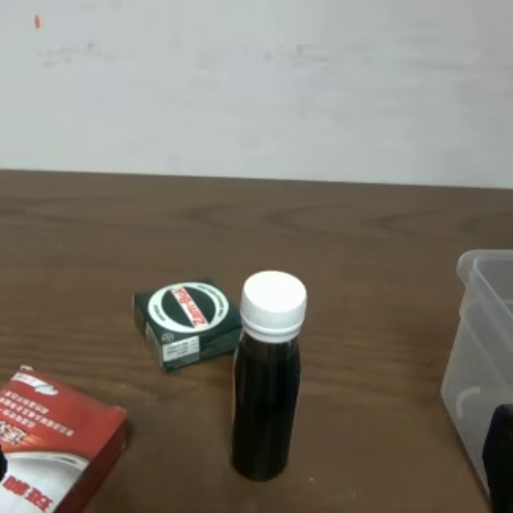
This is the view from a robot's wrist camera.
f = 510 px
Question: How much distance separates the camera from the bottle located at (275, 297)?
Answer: 22.9 centimeters

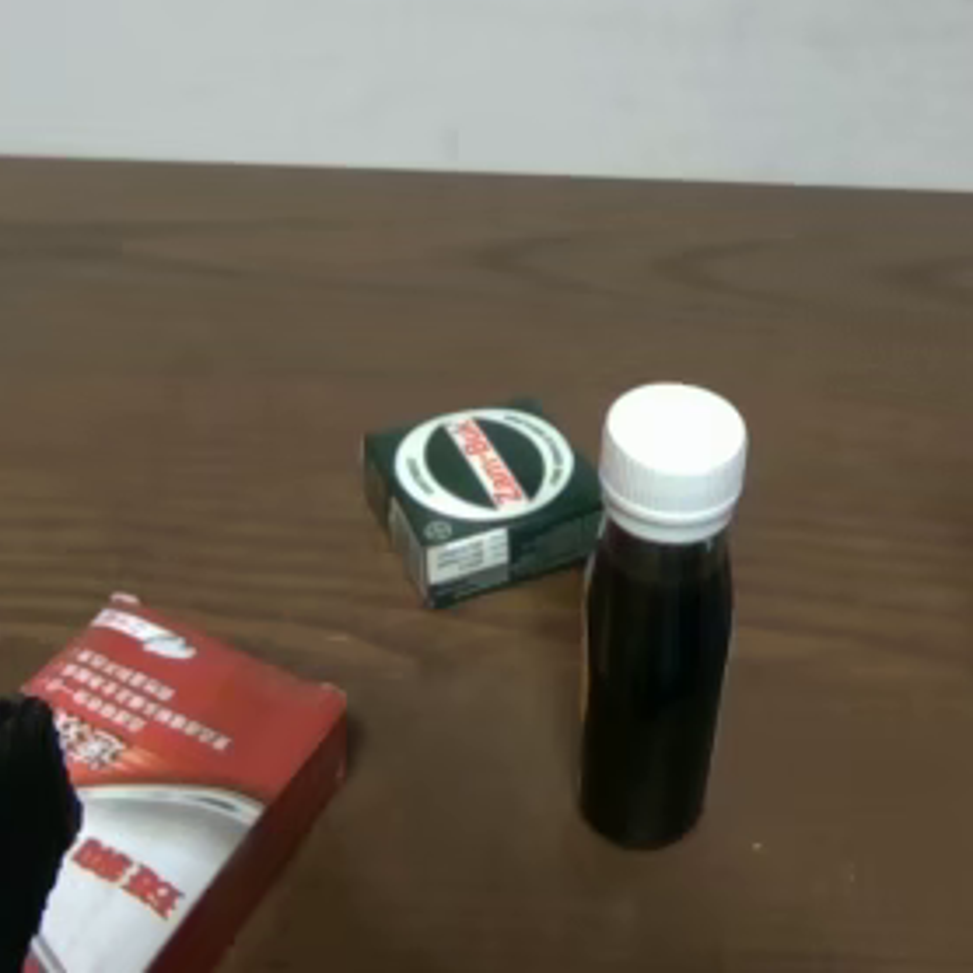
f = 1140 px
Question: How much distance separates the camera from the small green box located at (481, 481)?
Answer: 35.0 centimeters

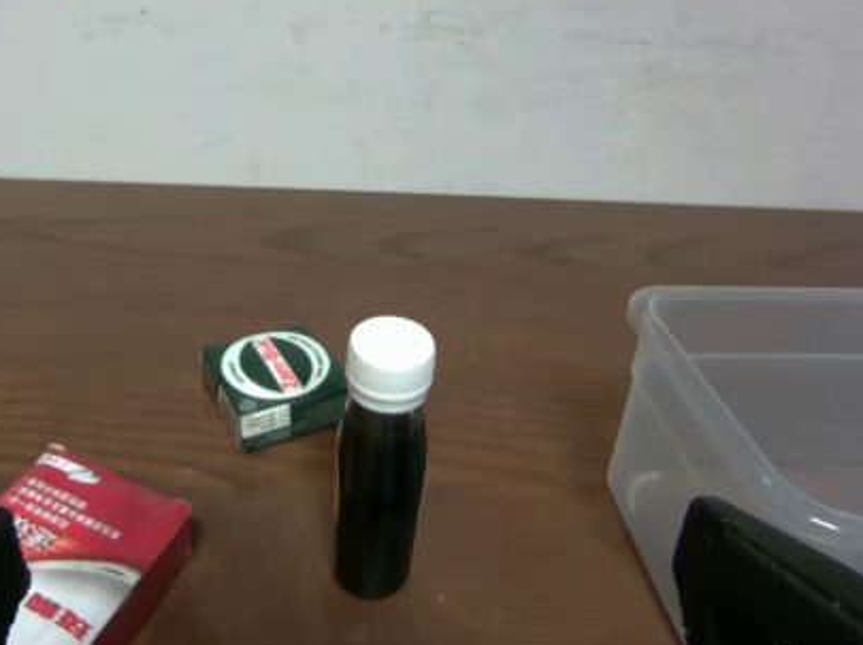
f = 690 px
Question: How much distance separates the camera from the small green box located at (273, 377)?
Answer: 34.9 centimeters

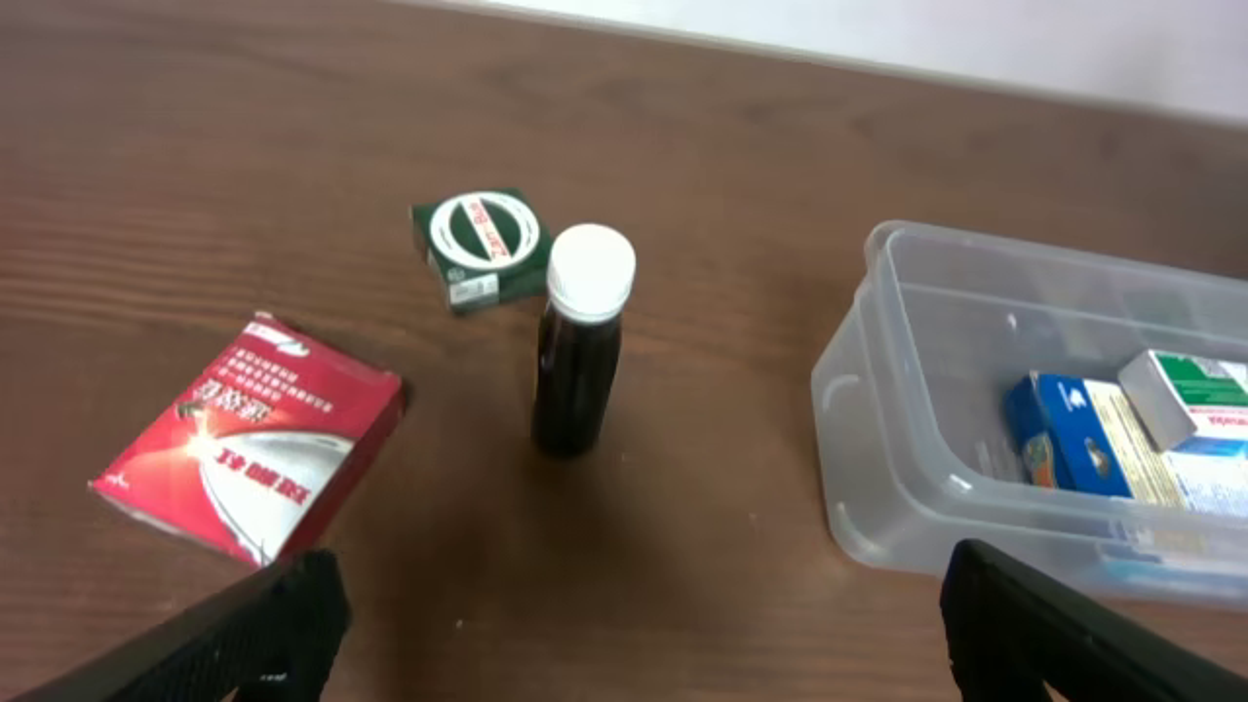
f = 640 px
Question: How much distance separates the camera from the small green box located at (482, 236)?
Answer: 33.1 centimeters

